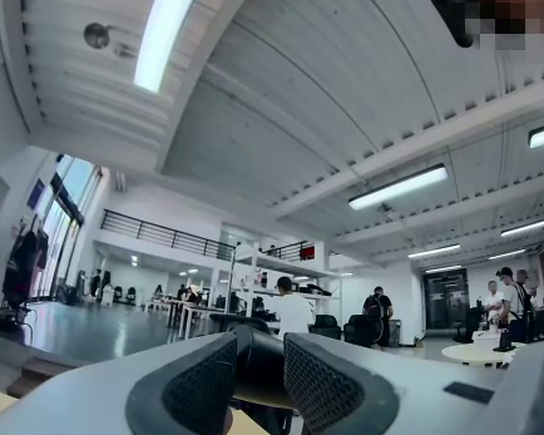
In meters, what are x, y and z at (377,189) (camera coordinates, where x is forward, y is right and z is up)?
(2.030, 1.198, 0.332)

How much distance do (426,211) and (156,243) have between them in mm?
6131

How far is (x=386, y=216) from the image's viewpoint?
124.51 inches

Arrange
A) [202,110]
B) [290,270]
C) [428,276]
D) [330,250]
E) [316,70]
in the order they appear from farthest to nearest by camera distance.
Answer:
[428,276], [330,250], [290,270], [202,110], [316,70]

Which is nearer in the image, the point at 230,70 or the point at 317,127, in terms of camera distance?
the point at 230,70

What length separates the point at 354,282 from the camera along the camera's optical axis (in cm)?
521.0

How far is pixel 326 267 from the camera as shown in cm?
376.9

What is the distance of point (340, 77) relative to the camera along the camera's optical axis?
51.18 inches

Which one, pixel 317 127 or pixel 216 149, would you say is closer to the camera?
pixel 317 127

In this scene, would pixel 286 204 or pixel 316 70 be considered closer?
pixel 316 70

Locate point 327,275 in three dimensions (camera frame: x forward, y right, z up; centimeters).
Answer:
(326.8, 102.5, -102.8)

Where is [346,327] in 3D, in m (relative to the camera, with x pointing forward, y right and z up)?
(2.609, 1.221, -1.718)

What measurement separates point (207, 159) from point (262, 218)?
136.5cm

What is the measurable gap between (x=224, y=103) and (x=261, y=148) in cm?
64.2

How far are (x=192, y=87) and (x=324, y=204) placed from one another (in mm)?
2417

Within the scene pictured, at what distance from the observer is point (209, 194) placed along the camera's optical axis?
267.9 centimetres

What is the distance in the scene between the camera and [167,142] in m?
1.740

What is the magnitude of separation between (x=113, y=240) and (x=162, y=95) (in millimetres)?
4411

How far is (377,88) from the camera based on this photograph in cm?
132.7

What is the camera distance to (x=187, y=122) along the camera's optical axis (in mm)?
1740

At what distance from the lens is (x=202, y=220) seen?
17.237 ft

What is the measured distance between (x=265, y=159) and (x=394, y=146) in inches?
56.36

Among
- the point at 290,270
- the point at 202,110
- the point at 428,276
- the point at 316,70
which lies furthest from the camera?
the point at 428,276
